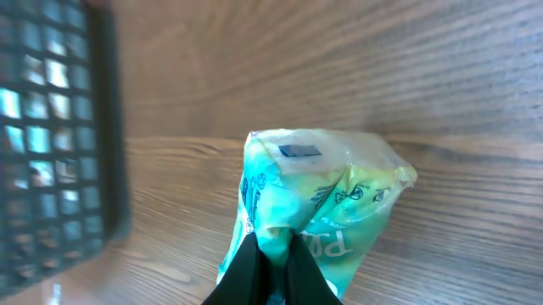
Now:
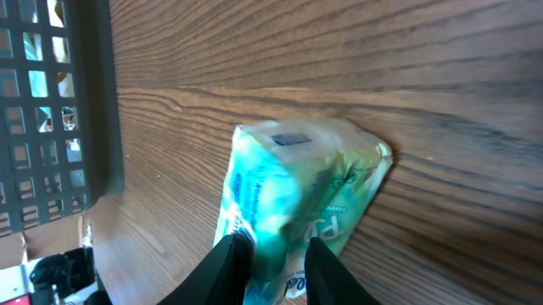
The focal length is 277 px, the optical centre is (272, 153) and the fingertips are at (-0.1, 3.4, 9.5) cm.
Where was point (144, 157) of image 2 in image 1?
[165, 196]
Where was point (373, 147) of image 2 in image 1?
[392, 170]
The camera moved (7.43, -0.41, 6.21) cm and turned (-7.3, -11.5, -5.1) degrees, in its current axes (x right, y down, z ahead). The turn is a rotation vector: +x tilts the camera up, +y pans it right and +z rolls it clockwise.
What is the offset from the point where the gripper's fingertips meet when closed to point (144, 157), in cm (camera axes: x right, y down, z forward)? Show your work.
Same point in image 1: (165, 196)
Lens distortion: small
Without the rotation = (165, 196) rotated by (7.3, 11.5, 5.1) degrees = (224, 152)
Parallax in x = 224 - 144 = 80 px
Pixels from centre = 224 - 272 = -48 px
Depth = (focal length · move right - pixels from centre · move ahead) / parallax = (277 · 7.43 - (-48) · 6.21) / 80 = (2058.11 - (-298.08)) / 80 = 2356.19 / 80 = 29.5 cm
Right of the camera = (x - centre x) · depth / focal length = (144 - 272) · 29.5 / 277 = -13.6 cm
Down from the camera = (y - centre y) · depth / focal length = (157 - 153) · 29.5 / 277 = 0.4 cm
From the fingertips = (right, down, depth) - fingertips = (-13.6, 0.4, 29.5) - (-0.1, 3.4, 9.5) = (-13.5, -3.0, 20.0) cm
Between the fingers? no
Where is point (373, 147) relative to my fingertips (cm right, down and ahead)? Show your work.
Same point in image 1: (392, 170)
Lens distortion: small
Without the rotation = (392, 170) rotated by (7.3, 11.5, 5.1) degrees = (464, 149)
Parallax in x = 464 - 373 = 91 px
Pixels from centre = 464 - 272 = 192 px
Depth = (focal length · move right - pixels from centre · move ahead) / parallax = (277 · 7.43 - 192 · 6.21) / 91 = (2058.11 - 1192.32) / 91 = 865.79 / 91 = 9.5 cm
Right of the camera = (x - centre x) · depth / focal length = (373 - 272) · 9.5 / 277 = 3.5 cm
Down from the camera = (y - centre y) · depth / focal length = (147 - 153) · 9.5 / 277 = -0.2 cm
From the fingertips = (right, down, depth) - fingertips = (3.5, -0.2, 9.5) - (-0.1, 3.4, 9.5) = (3.6, -3.6, 0.0) cm
Between the fingers? no
